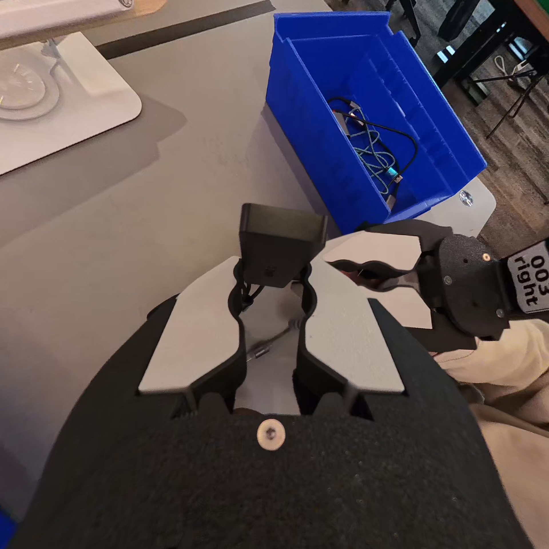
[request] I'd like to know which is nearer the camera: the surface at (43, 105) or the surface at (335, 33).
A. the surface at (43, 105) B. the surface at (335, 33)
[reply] A
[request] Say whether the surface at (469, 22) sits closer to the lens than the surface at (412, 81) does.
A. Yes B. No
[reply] B
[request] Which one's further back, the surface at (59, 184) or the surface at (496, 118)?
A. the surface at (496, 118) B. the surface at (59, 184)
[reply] A
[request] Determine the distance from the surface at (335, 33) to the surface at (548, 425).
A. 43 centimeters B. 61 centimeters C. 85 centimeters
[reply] B
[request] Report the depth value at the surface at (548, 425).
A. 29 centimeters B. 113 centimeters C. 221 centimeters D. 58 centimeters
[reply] A
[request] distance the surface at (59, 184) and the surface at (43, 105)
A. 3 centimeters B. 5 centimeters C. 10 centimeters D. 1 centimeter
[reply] C
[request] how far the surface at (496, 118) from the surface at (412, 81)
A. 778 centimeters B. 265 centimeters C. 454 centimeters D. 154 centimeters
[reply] B
